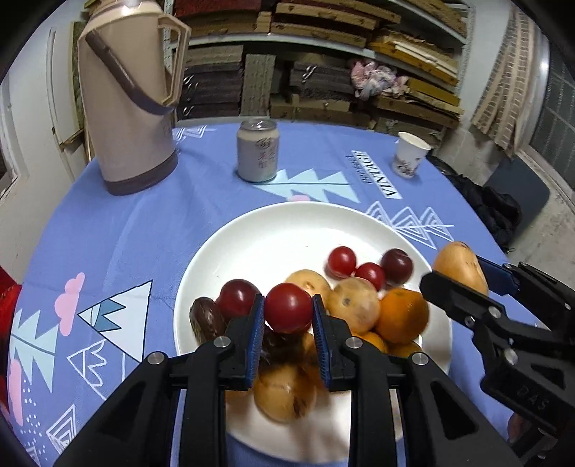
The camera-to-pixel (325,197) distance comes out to 13.0 inches.
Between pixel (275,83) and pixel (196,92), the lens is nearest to pixel (196,92).
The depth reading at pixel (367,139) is 20.5 inches.
